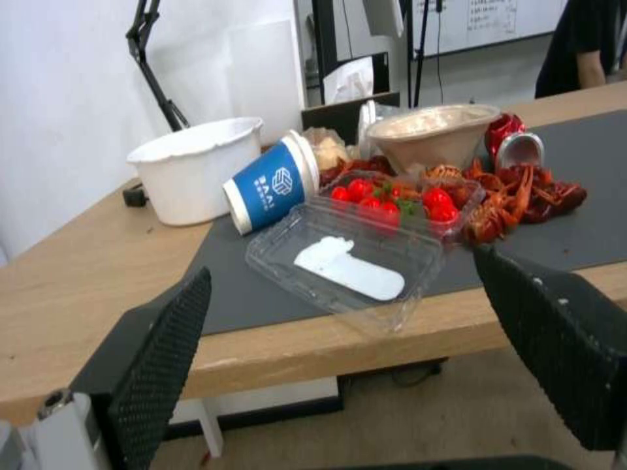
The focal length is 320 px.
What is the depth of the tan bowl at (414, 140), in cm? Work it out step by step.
Real span ~ 14.4 cm
Opposite edges: (375, 144), (484, 133)
Span in the image = sqrt((484 - 375)**2 + (144 - 133)**2) = 110 px
Depth = focal length * real span / span in the image = 320 * 14.4 / 110 = 41.9 cm
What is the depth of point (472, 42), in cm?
242.1
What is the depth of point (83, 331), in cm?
30.5
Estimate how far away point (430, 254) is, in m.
0.279
